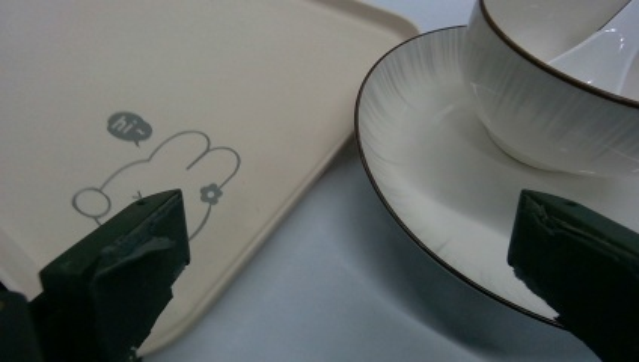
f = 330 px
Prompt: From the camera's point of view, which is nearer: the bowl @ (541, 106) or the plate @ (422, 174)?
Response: The bowl.

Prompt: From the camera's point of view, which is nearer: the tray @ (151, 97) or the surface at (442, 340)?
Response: The surface at (442, 340).

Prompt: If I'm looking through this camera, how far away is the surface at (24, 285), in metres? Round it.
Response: 0.14 metres.

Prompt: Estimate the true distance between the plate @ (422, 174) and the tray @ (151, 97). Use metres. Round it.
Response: 0.17 metres.

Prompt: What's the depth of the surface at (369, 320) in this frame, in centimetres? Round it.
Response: 14 centimetres.

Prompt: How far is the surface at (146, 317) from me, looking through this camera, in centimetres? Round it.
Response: 7 centimetres.

